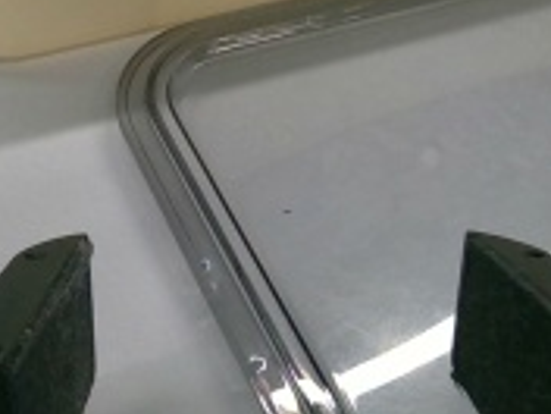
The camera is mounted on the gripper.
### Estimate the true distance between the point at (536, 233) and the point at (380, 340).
4.8 cm.

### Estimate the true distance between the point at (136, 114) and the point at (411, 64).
7.5 cm.

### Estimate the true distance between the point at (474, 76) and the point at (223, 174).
7.7 cm.

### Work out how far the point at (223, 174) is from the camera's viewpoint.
15.2 cm.

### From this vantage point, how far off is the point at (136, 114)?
15.7 cm.

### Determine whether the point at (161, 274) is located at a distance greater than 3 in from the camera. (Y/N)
Y.

